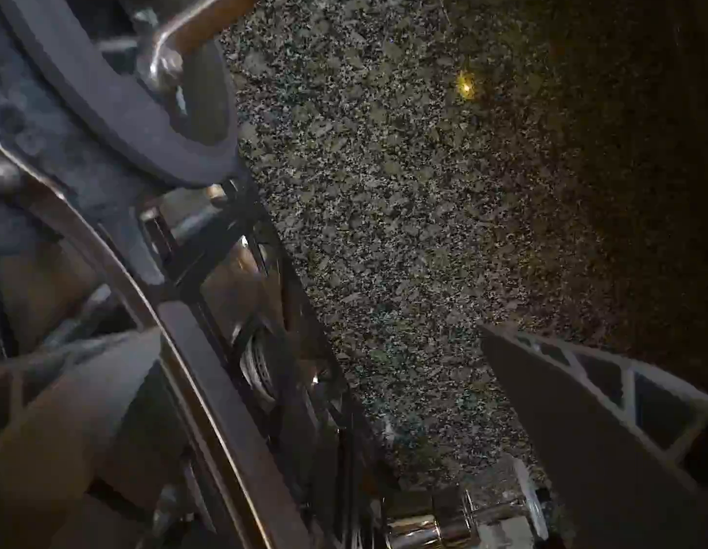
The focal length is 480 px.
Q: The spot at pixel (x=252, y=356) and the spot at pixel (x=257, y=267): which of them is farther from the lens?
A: The spot at pixel (x=257, y=267) is further.
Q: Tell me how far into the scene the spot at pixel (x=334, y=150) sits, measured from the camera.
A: That's 586 millimeters.
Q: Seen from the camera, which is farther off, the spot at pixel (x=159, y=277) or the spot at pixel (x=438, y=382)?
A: The spot at pixel (x=438, y=382), I'd say.
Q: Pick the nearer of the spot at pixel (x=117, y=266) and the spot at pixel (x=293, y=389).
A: The spot at pixel (x=117, y=266), it seems.
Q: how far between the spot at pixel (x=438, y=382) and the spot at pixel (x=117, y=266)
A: About 631 millimeters.
